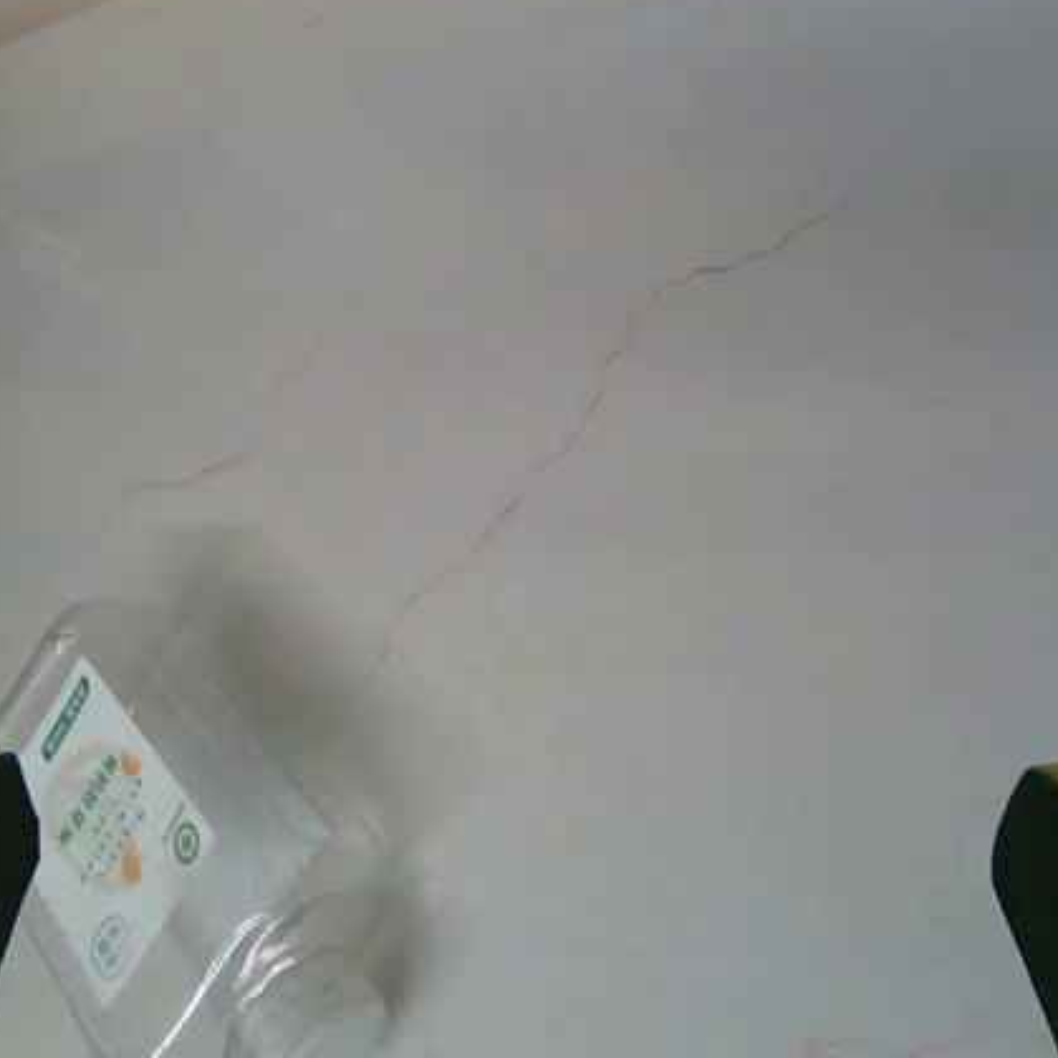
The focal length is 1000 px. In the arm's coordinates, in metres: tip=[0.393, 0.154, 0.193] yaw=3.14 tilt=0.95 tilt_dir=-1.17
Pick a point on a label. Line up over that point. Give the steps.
Label: at (127, 842)
Spot straight below the gripper: (869, 830)
Offset right in the image: about -0.199 m
Offset up in the image: about -0.004 m
Image right, in the arm's axes = (cos(yaw), sin(yaw)) = (cos(3.14), sin(3.14)) = (-1.000, 0.002)
Image up, in the arm's axes = (-sin(yaw), cos(yaw)) = (-0.002, -1.000)
Move = offset right * image right + offset up * image up = -0.199 * (-1.000, 0.002) + (-0.004) * (-0.002, -1.000) = (0.199, 0.004) m
Target = tip + move = (0.393, 0.154) + (0.199, 0.004) = (0.592, 0.158) m
Distance to move = sqrt(0.199^2 + 0.004^2) = 0.199 m
Lined up to begin with (within 0.02 m)? 0.199 >= 0.02, so no
